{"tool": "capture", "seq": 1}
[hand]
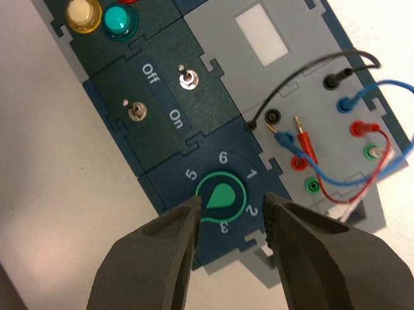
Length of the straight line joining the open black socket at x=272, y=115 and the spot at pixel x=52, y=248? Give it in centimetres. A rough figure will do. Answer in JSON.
{"value_cm": 32}
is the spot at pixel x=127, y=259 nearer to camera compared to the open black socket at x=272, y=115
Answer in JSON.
{"value": true}
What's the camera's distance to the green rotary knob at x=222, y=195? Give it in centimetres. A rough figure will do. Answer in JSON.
{"value_cm": 22}
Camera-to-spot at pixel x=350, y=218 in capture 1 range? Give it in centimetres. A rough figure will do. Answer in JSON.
{"value_cm": 23}
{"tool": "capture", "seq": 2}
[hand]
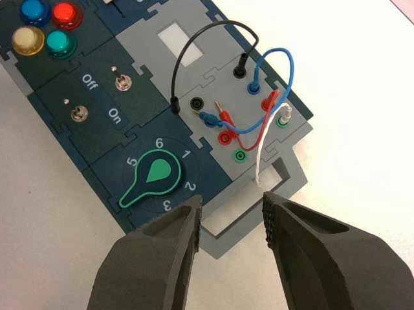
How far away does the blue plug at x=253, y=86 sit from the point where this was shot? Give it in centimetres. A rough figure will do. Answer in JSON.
{"value_cm": 27}
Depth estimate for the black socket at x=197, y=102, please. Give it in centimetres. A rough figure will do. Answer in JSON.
{"value_cm": 28}
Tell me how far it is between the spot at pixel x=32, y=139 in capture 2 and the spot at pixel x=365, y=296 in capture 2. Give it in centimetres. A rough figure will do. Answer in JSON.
{"value_cm": 40}
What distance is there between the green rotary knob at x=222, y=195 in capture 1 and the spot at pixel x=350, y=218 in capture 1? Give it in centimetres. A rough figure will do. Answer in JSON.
{"value_cm": 11}
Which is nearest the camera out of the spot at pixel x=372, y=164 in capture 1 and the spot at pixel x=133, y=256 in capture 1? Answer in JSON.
{"value": "spot at pixel x=133, y=256 in capture 1"}
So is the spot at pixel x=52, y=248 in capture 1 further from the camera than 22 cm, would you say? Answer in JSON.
{"value": true}
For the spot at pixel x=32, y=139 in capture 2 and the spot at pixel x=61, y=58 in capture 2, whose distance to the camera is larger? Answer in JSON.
{"value": "spot at pixel x=32, y=139 in capture 2"}
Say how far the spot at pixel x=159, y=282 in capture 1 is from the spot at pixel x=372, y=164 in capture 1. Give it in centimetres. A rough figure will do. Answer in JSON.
{"value_cm": 22}
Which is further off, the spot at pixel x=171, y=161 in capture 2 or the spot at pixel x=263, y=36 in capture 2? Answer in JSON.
{"value": "spot at pixel x=263, y=36 in capture 2"}
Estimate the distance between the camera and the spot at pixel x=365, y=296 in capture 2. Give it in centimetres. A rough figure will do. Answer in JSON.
{"value_cm": 7}
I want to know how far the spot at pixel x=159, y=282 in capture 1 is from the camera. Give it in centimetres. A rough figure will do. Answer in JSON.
{"value_cm": 7}
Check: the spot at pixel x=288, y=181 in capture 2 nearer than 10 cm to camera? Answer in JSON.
{"value": false}
